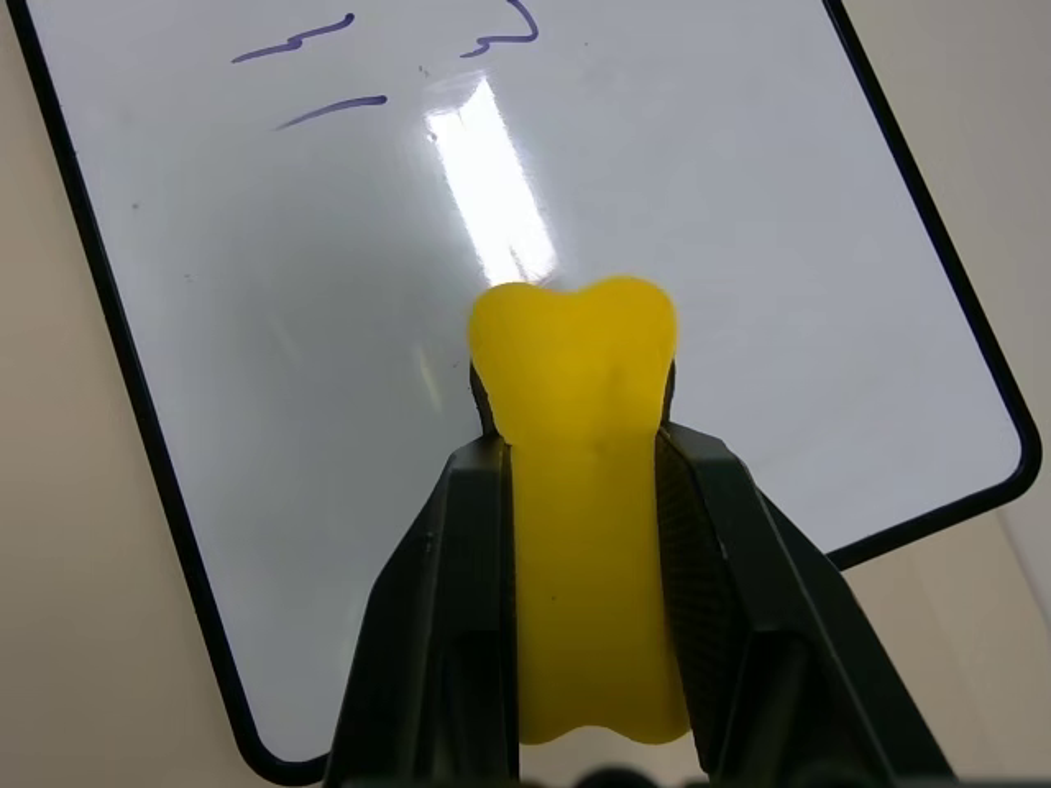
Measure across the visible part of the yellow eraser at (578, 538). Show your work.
True size ≈ 5.9 cm
Edge pixels: (572, 292), (584, 725)
Apparent size = √((584 - 572)² + (725 - 292)²) = 433 px
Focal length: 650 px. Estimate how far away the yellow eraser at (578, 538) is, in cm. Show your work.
Distance = focal length × true size / apparent size = 650 × 5.9 / 433 = 8.9 cm
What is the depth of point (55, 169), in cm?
17.6
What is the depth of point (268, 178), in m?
0.18
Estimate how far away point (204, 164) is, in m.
0.18
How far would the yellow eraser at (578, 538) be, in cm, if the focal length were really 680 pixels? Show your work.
Distance = focal length × true size / apparent size = 680 × 5.9 / 433 = 9.3 cm
